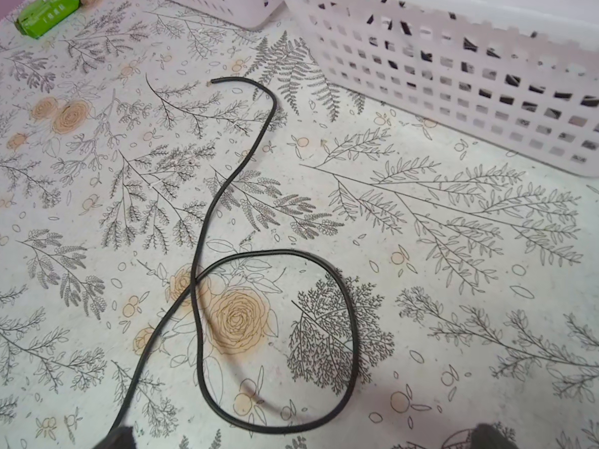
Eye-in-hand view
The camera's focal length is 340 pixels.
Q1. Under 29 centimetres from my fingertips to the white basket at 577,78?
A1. Yes

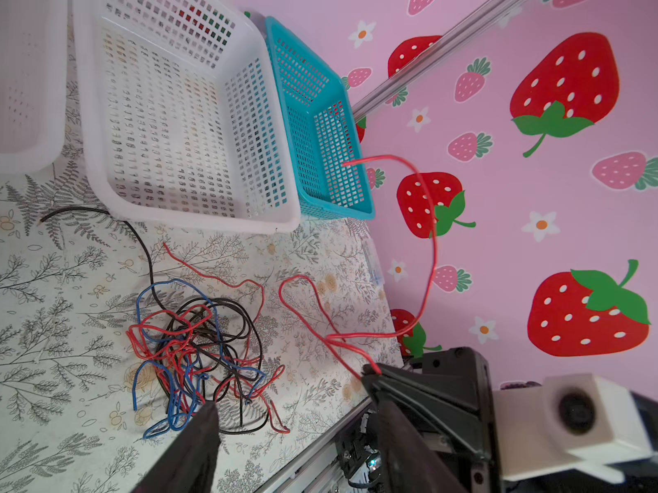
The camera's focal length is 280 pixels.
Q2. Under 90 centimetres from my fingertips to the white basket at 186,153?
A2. Yes

